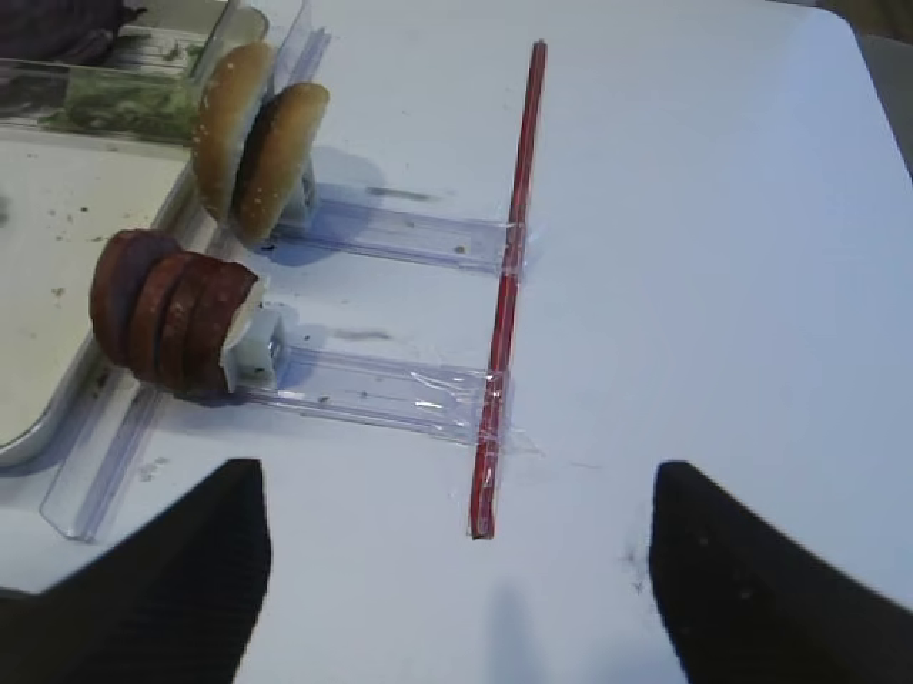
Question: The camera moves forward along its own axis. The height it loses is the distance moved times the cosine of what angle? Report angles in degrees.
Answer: 35

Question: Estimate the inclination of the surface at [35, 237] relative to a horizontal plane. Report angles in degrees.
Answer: 0

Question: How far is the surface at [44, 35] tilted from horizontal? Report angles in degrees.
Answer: 22

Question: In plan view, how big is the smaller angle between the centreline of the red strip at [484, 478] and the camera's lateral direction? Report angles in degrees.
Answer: 82

